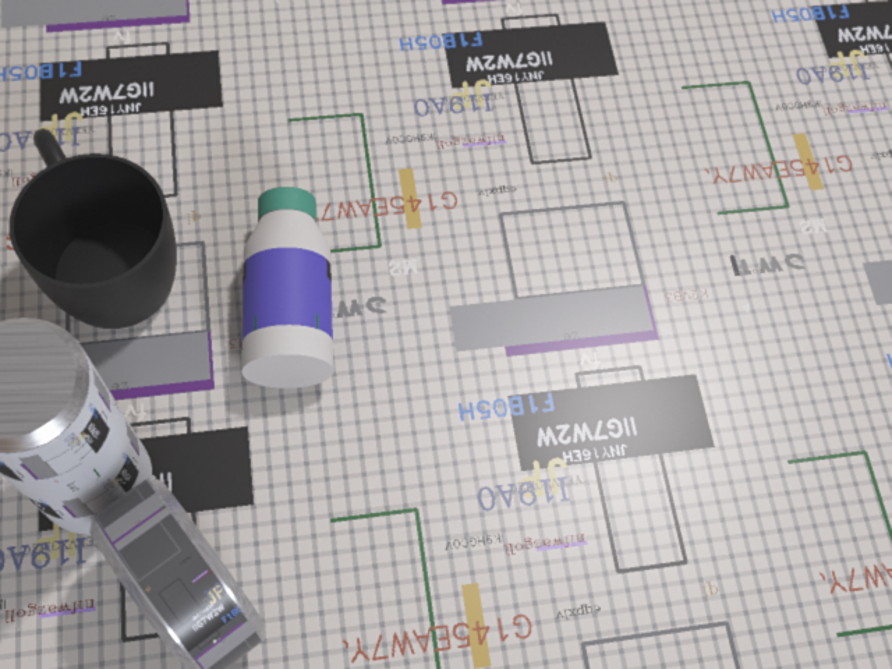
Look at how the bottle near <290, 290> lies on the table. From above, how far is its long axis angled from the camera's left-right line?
86 degrees
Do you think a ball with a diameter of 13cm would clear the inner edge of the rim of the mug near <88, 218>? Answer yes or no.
No
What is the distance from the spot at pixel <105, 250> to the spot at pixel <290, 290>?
11cm
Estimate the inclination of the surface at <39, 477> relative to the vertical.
0 degrees
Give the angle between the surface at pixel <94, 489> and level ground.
90 degrees
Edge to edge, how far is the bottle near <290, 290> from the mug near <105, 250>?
3cm
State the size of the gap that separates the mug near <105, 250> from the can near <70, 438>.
5cm
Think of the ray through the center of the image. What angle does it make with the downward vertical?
24 degrees
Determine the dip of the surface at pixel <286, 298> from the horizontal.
2 degrees
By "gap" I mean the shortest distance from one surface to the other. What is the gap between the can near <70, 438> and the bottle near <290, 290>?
6cm
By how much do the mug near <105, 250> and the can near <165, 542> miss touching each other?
9cm
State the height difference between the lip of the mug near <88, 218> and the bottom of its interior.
5cm
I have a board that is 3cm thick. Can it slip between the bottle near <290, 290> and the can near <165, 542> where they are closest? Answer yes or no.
Yes
